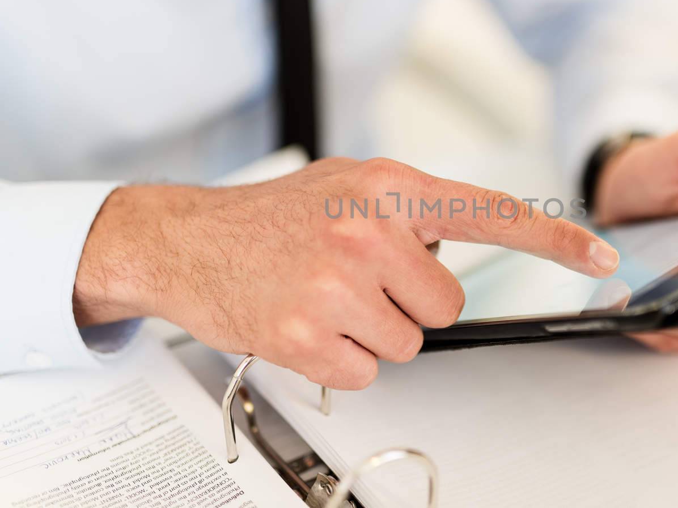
Looking at this photo, what's the depth of the metal binder ring at <232, 395>?
[A] 76 centimetres
[B] 41 centimetres
[C] 22 centimetres
B
Guess how far the digital tablet at <644, 274> is from the lens.
[A] 78 centimetres
[B] 24 centimetres
[C] 43 centimetres
C
Along the viewing direction, how far away is the point at <144, 384>?
[A] 46 centimetres
[B] 27 centimetres
[C] 10 centimetres
[D] 16 centimetres
A
What's the range from the camera to the point at <109, 247>?
[A] 135 centimetres
[B] 45 centimetres
[C] 78 centimetres
[D] 26 centimetres
B
